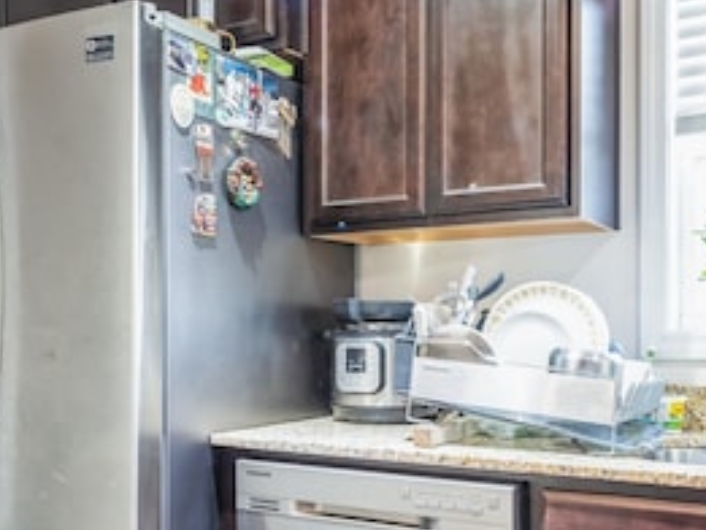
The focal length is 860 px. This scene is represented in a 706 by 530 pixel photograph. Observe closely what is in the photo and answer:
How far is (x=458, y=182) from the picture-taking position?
2.08 m

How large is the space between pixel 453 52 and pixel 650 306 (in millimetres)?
792

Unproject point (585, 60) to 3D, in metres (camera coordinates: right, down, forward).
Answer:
(0.53, -0.46, 2.01)

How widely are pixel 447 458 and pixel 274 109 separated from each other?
1.03m

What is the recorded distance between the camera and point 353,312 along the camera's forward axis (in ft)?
6.95

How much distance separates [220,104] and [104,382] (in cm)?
68

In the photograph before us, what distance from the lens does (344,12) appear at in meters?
2.28

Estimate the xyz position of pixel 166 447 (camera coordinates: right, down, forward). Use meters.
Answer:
(-0.39, 0.38, 1.77)

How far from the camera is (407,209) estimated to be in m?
2.15

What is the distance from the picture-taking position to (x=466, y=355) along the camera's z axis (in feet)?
6.02

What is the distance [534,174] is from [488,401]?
56cm

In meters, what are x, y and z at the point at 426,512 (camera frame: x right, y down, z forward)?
(0.14, 0.48, 1.63)

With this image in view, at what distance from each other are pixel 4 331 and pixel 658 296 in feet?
5.07

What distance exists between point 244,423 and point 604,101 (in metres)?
1.17

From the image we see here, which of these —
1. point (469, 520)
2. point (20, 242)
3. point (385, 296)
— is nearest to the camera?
point (469, 520)

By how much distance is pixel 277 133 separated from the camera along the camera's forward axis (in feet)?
7.24

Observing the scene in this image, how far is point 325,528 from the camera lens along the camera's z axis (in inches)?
68.8

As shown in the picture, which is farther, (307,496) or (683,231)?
(683,231)

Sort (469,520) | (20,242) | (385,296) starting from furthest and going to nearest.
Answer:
(385,296) > (20,242) > (469,520)

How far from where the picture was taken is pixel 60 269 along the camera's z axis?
6.01ft

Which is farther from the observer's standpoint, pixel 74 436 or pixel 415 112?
pixel 415 112

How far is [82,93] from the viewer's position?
6.04 ft

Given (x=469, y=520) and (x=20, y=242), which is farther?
(x=20, y=242)
